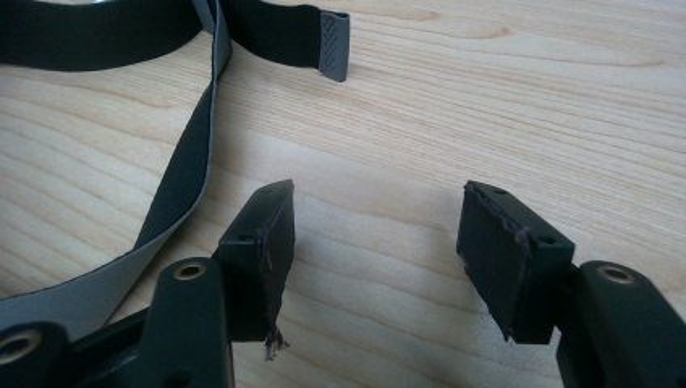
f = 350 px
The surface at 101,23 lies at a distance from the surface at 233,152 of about 2.9 in.
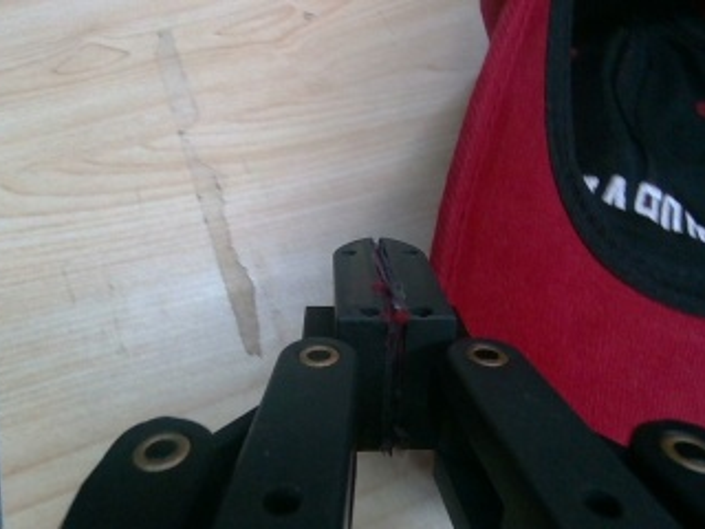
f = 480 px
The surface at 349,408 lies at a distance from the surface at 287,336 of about 3.5 in.
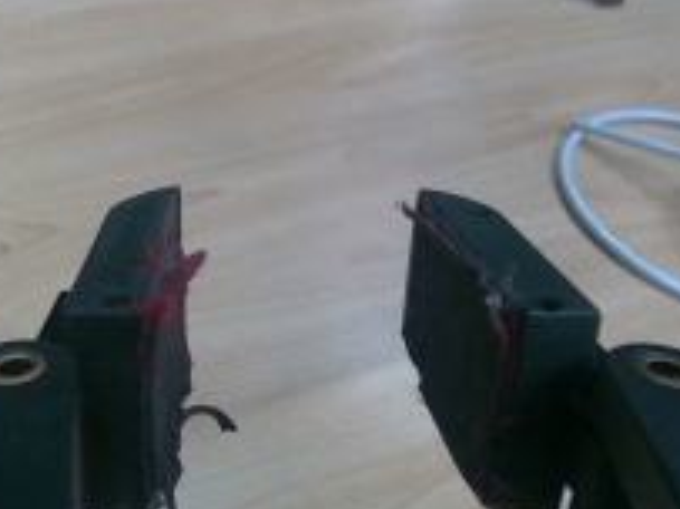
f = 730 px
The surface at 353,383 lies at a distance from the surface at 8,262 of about 5.4 in.
